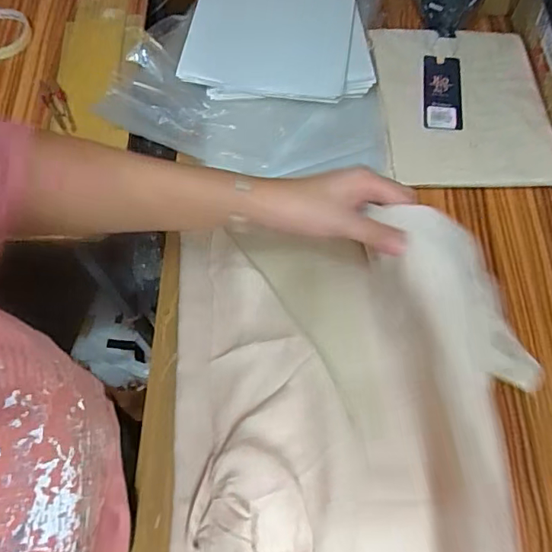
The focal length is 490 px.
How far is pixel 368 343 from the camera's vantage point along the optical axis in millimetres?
489

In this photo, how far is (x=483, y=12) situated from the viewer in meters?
0.742

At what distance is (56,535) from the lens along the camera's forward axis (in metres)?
0.217

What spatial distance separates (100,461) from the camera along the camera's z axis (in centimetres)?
27.5

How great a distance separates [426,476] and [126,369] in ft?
3.421

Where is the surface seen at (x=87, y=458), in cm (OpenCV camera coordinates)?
(-9.5, 9.2, 24.6)

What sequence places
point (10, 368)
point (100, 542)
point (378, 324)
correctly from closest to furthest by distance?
point (10, 368)
point (100, 542)
point (378, 324)

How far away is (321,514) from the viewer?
1.427 ft

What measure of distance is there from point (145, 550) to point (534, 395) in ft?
1.292

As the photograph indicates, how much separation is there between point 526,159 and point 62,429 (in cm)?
56.6

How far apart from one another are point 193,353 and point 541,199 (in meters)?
0.446

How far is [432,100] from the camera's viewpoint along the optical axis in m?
0.623

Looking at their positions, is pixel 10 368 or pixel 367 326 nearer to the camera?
pixel 10 368

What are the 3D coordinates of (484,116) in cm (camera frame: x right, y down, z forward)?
(25.9, -19.7, 61.0)

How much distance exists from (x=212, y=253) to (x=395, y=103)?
0.309 m

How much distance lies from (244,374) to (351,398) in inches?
4.25

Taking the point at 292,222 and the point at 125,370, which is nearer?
the point at 292,222

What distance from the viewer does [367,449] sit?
1.548 feet

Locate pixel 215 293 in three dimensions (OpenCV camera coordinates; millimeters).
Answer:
(-65, 19, 525)

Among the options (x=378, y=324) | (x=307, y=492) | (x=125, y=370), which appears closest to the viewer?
(x=307, y=492)

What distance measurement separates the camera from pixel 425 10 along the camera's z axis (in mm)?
690

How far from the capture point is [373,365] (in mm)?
484
